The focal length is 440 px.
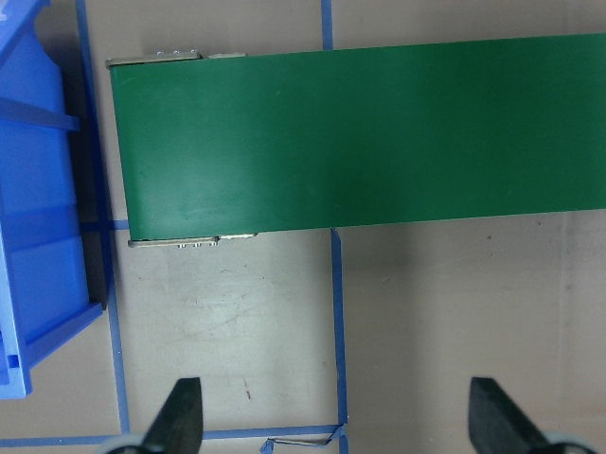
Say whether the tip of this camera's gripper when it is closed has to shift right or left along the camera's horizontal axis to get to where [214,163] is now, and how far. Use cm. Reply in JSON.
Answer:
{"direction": "left", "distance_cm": 9.1}

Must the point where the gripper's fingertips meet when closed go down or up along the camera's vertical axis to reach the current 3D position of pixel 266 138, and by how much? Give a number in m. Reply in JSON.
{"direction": "up", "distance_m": 0.136}

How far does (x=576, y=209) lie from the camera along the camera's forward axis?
1.259 feet

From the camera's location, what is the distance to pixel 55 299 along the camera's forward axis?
1.297ft

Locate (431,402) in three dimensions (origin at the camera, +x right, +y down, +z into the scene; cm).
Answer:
(13.9, 19.2, 48.4)

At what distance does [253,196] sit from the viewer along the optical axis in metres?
0.384

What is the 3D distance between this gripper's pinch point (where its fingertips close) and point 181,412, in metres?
0.061

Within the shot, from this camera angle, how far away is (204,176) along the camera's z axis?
1.254 feet

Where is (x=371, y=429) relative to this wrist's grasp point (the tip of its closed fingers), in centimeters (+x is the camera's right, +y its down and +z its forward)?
(6.1, 16.6, 32.7)

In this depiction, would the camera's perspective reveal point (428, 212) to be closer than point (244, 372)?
Yes

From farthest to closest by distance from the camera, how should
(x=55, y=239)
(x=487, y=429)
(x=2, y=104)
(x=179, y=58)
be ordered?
(x=55, y=239)
(x=179, y=58)
(x=2, y=104)
(x=487, y=429)

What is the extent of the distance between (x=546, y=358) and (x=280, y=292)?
29.9cm

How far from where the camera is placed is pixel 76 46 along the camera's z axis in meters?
0.432

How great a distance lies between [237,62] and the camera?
0.370m

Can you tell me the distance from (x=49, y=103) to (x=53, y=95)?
0.012 metres

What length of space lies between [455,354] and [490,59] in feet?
0.982

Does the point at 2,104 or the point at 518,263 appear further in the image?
the point at 518,263

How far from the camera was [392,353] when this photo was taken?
1.562ft

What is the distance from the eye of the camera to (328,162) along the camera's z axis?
38.2cm

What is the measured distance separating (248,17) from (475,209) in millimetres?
283

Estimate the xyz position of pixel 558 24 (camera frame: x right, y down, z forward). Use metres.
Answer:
(0.249, -0.202, 0.431)

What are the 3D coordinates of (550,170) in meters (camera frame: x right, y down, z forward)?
(0.214, -0.051, 0.382)

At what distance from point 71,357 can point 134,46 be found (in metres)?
0.333

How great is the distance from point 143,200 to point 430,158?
25.3 cm

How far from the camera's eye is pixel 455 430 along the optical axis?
0.488 metres

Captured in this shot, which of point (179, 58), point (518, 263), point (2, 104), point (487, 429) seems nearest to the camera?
point (487, 429)
